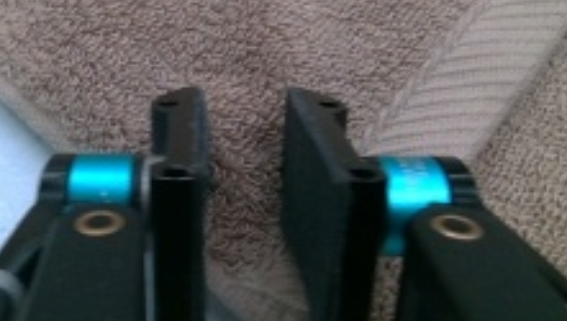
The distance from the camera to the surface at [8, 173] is 11.1 cm.
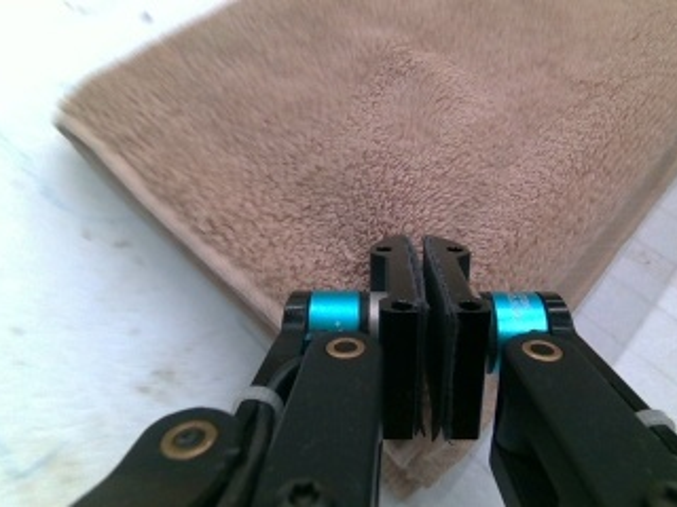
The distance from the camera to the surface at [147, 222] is 17.3 cm.
